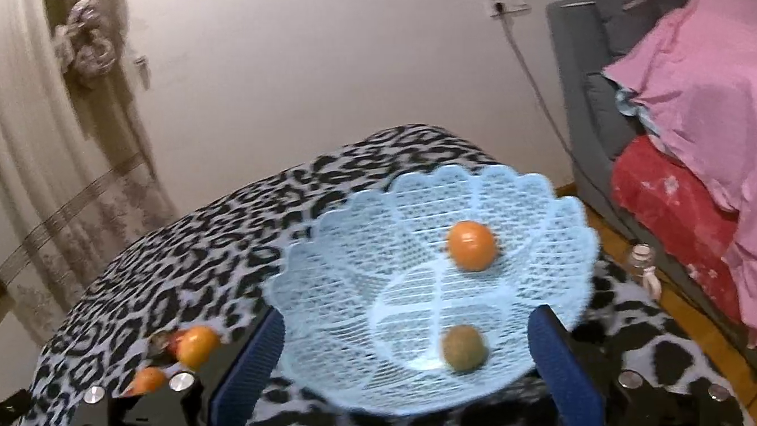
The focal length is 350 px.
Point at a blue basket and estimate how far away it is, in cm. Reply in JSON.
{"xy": [367, 297], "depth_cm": 26.8}
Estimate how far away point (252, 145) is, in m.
1.20
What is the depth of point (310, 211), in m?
0.42
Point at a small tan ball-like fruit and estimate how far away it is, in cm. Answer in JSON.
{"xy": [464, 350], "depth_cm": 18.4}
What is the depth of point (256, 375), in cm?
8.7
